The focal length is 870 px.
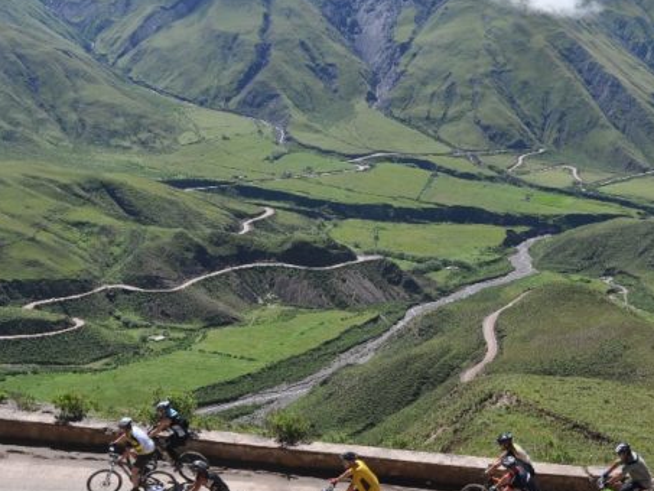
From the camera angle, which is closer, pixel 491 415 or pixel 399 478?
pixel 399 478

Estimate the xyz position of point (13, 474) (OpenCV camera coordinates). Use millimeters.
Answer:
(-10915, 8020, 31673)

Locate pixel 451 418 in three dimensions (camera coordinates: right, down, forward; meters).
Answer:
(10.01, 13.87, 69.91)

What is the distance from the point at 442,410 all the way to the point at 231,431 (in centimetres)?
4408

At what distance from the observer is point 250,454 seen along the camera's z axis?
106 feet

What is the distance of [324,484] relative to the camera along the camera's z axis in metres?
31.2

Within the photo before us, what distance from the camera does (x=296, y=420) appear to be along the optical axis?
107 feet

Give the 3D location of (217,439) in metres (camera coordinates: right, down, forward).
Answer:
(-4.00, 7.17, 32.77)

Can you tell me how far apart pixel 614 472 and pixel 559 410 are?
3645 cm

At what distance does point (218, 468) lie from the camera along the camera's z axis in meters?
32.4

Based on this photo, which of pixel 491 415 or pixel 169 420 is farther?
pixel 491 415

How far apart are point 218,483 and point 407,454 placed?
861 centimetres

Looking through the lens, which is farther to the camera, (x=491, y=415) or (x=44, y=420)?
(x=491, y=415)

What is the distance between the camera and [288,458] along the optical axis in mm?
32131

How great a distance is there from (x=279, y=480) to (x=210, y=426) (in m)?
5.85

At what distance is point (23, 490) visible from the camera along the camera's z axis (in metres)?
30.6

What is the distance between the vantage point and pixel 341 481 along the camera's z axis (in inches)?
1078

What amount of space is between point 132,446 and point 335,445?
7.62 meters

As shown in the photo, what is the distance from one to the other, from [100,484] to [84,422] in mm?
4220

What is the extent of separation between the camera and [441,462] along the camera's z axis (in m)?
31.3

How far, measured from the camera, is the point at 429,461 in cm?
3142
